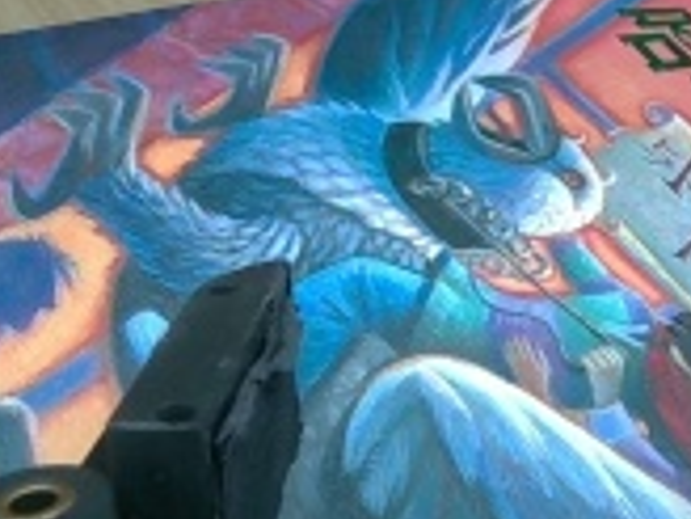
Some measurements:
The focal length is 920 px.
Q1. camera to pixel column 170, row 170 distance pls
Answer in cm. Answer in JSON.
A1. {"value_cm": 15.4}

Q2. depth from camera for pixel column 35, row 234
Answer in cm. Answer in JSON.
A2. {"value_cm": 14.2}

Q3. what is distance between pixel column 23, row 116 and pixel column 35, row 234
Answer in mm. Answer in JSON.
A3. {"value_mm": 27}

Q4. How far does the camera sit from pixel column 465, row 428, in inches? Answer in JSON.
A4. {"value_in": 4.9}

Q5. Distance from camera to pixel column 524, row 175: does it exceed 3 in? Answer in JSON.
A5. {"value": true}

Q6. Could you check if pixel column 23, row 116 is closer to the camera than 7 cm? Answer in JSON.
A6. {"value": false}

